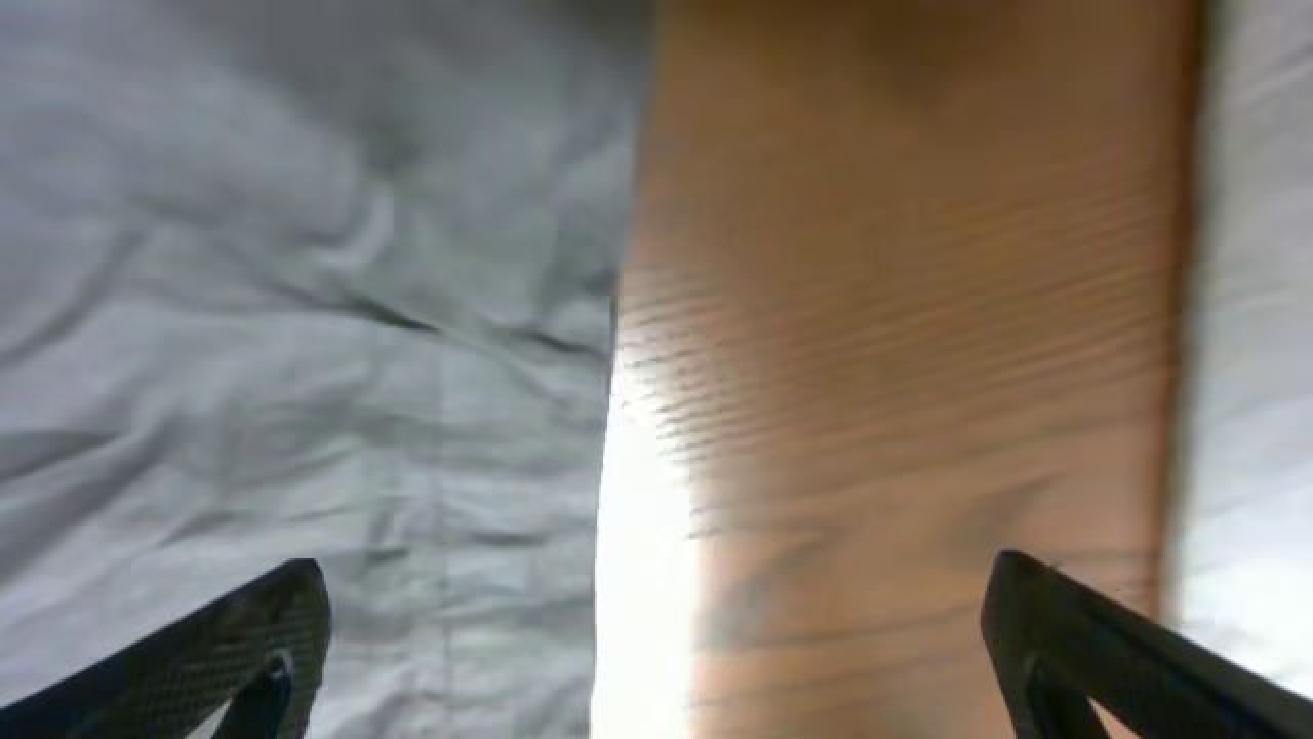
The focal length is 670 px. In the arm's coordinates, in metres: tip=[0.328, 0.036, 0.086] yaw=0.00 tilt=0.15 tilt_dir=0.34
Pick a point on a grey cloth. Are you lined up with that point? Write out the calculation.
Grey cloth: pixel (316, 177)
Where the gripper would land: (601, 365)
Offset right in the picture ≈ -0.067 m
Offset up in the picture ≈ 0.051 m
Picture right, in the arm's axes = (cos(yaw), sin(yaw)) = (cos(0.00), sin(0.00)) = (1.000, 0.000)
Picture up, in the arm's axes = (-sin(yaw), cos(yaw)) = (0.000, 1.000)
Move = offset right × picture right + offset up × picture up = -0.067 × (1.000, 0.000) + 0.051 × (0.000, 1.000) = (-0.067, 0.051) m
Goal = tip + move = (0.328, 0.036) + (-0.067, 0.051) = (0.261, 0.087) m
Length of the move = √((-0.067)² + 0.051²) = 0.084 m
Lined up (within 0.02 m)? 0.084 ≥ 0.02, so no
